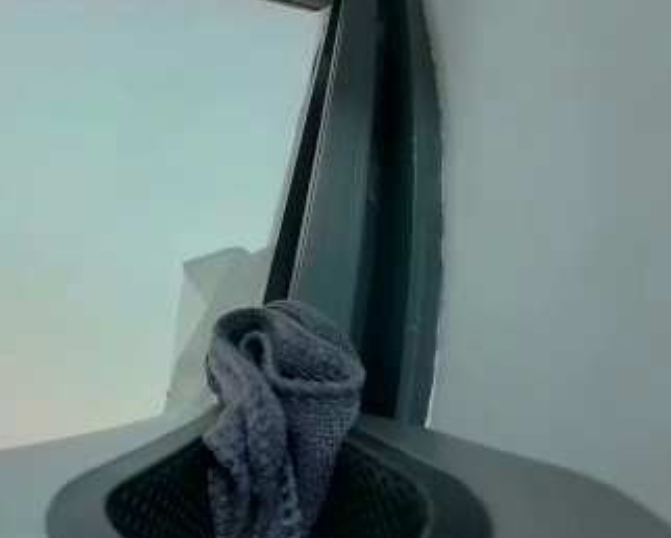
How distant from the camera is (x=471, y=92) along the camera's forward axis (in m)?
0.15

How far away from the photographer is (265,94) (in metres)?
0.33

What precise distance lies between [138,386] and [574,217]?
32.6 cm

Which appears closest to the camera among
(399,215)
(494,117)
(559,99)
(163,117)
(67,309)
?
(559,99)

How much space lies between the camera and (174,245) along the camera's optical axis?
27.7 centimetres

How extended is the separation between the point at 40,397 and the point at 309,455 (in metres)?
0.32

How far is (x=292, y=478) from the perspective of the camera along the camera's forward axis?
3.14 inches

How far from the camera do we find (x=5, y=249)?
21.7cm

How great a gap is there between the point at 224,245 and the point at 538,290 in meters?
0.27

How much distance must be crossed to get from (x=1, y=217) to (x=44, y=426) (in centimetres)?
22.5

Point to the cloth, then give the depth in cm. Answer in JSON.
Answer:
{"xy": [280, 451], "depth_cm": 7.8}

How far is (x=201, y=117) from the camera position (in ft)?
0.99

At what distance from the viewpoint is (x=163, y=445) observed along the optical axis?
6.6 cm

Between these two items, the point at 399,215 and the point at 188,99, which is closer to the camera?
the point at 399,215

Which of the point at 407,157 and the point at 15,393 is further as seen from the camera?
the point at 15,393

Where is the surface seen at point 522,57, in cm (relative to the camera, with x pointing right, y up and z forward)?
(8.3, 8.8, 11.3)

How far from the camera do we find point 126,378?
0.807ft

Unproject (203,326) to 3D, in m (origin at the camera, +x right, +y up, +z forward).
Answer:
(-0.109, -0.049, 0.245)
